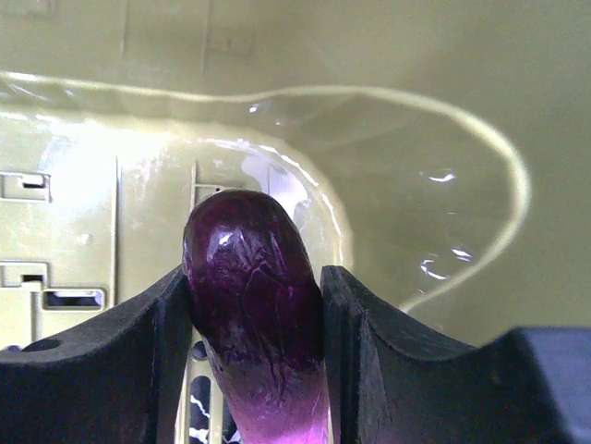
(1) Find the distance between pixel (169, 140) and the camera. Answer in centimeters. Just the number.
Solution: 16.6
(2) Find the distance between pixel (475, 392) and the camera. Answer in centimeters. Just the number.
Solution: 4.4
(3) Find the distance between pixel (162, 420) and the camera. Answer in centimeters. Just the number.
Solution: 9.7
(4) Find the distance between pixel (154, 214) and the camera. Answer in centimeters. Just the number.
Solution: 16.9
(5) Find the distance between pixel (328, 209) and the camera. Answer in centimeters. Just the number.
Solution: 18.4
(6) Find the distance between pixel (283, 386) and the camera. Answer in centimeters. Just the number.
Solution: 13.0
